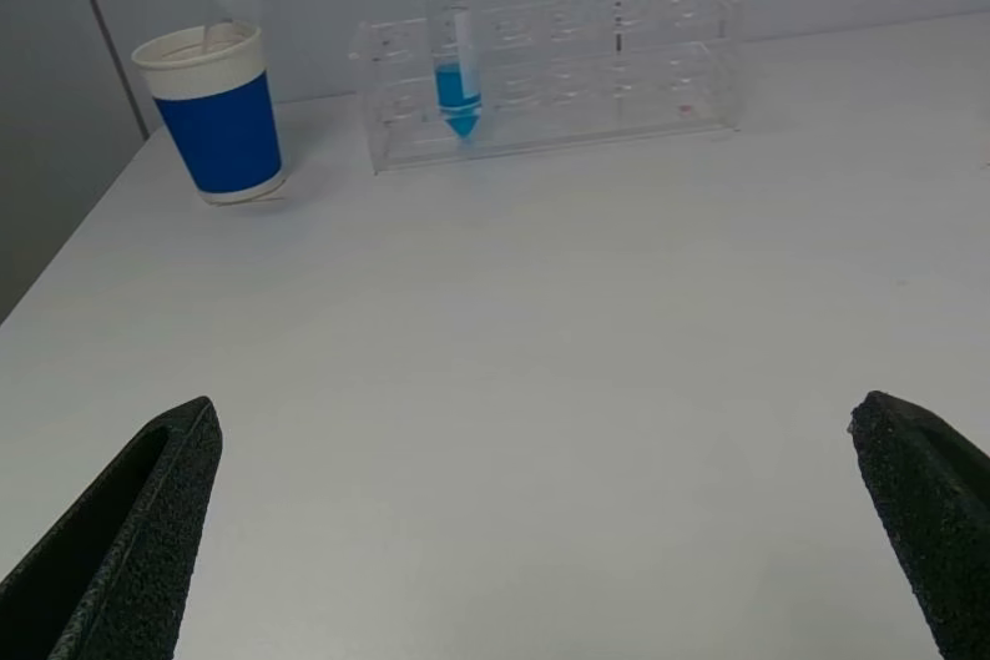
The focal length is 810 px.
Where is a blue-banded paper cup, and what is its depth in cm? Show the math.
Pixel: (206, 85)
Endpoints: (164, 123), (270, 105)
Apparent size = sqrt((270 - 164)**2 + (123 - 105)**2) = 108 px
Physical size ~ 6.4 cm
Depth = focal length * physical size / apparent size = 810 * 6.4 / 108 = 48.0 cm
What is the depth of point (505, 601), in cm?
26.1
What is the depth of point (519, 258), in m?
0.417
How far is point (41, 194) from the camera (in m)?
0.783
